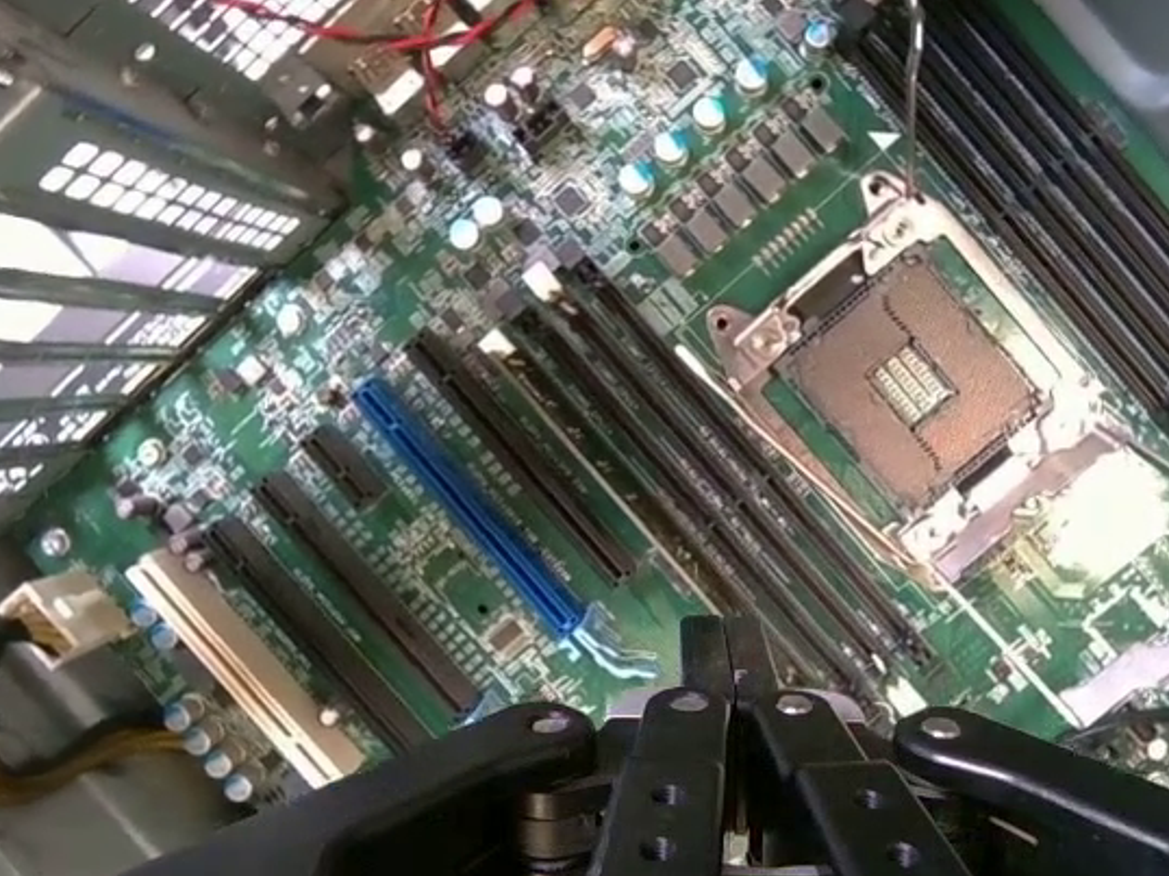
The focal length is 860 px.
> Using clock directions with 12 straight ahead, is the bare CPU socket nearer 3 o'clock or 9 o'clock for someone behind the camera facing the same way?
3 o'clock
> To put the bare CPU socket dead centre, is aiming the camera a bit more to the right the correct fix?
yes
